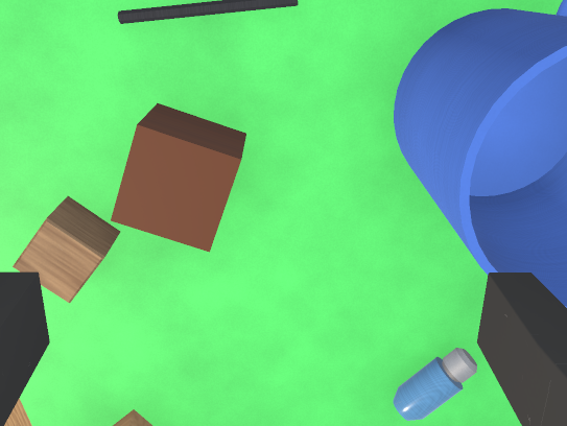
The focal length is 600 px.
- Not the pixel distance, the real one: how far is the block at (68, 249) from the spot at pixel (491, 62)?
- 7.7 inches
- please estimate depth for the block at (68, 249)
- 10.9 inches
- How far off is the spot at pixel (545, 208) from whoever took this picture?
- 10.7 inches
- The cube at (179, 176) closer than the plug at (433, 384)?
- yes
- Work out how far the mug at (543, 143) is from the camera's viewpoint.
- 11.4 inches
